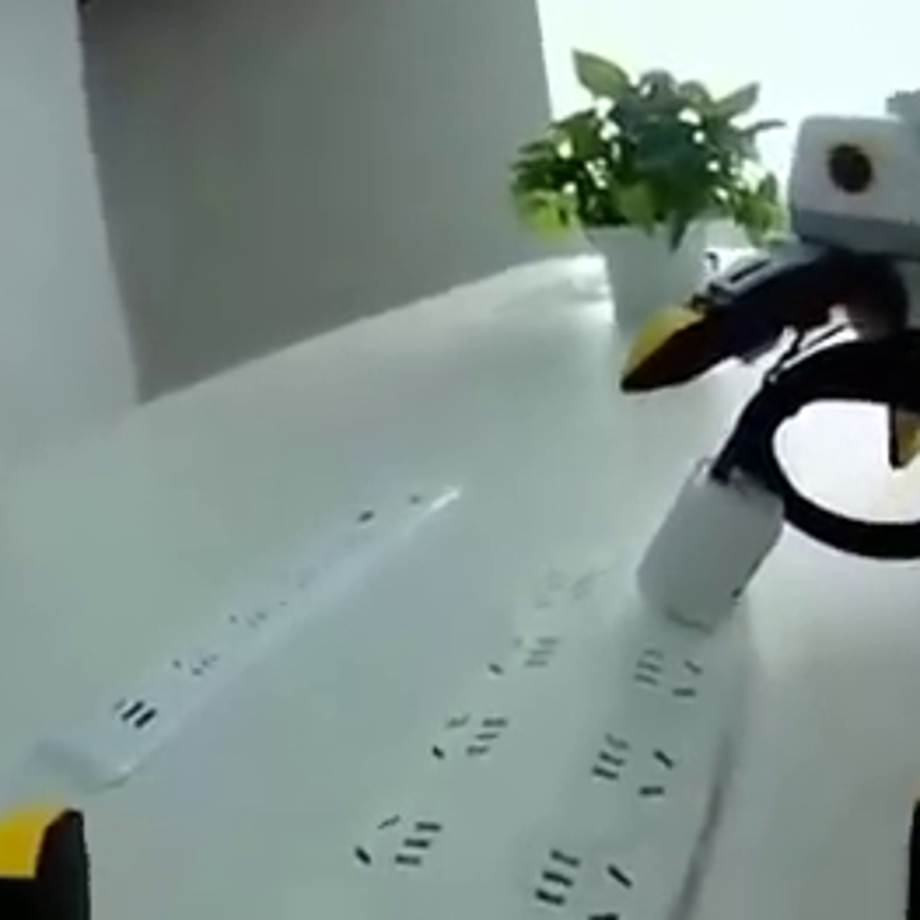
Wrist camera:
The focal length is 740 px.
Input: Give the 3D coordinates of the strip relative to the camera origin, in centimeters, with the axis convention x right, y down, z forward.
Output: 1.5, 8.7, 18.3
Input: If the camera's axes are x right, y down, z forward, what are the coordinates of the charger relative to the camera, in centimeters?
Output: 7.5, 2.3, 24.3
